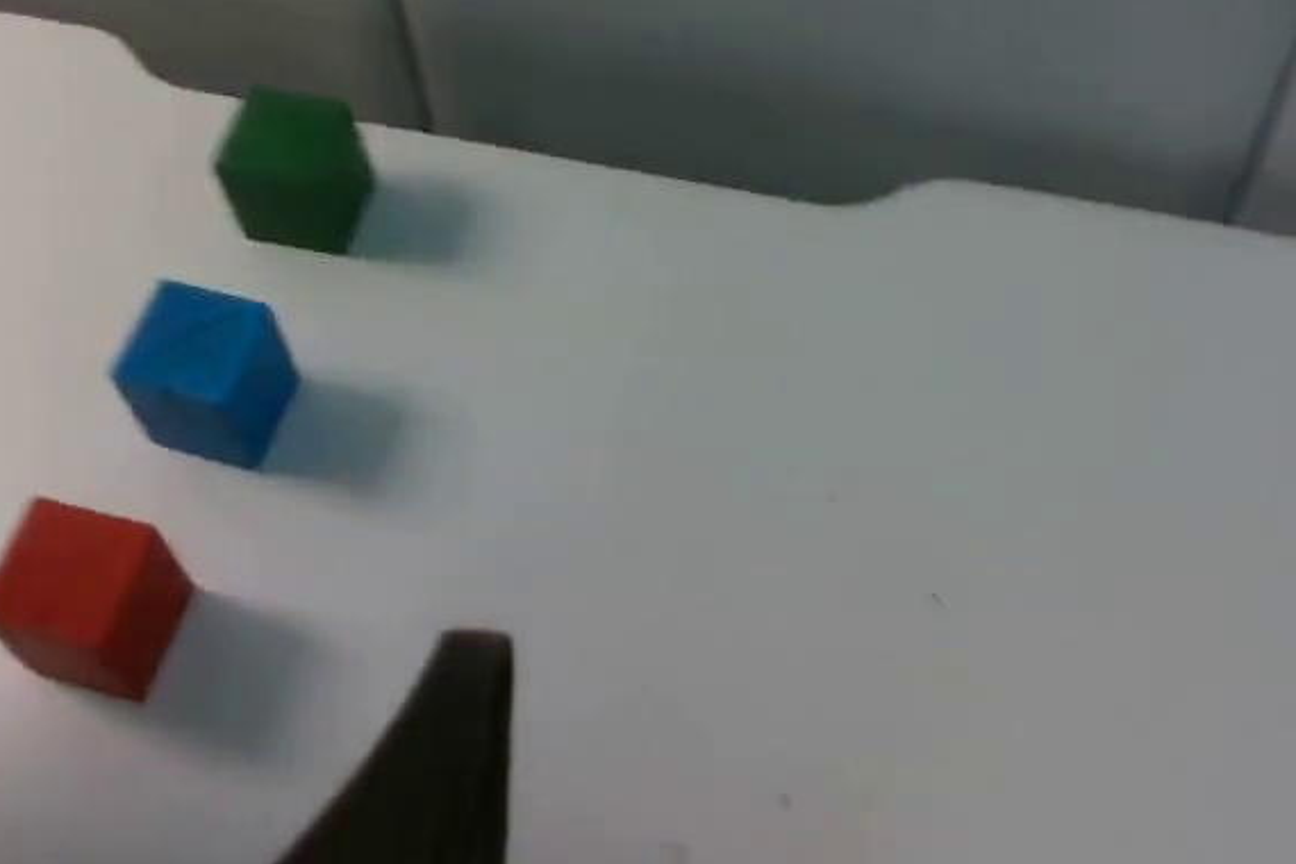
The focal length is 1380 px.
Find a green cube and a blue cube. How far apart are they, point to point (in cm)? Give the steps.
Green cube: at (292, 167), depth ≈ 60.5 cm
Blue cube: at (208, 376), depth ≈ 54.1 cm
Gap in the image plane ≈ 9.3 cm
Depth gap = 60.5 - 54.1 = 6.4 cm
Distance = √(gap in the image plane² + depth gap²) = √(9.3² + 6.4²) = 11.3 cm
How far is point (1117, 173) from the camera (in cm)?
65.7
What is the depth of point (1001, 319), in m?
0.600
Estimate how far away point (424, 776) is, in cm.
9.0
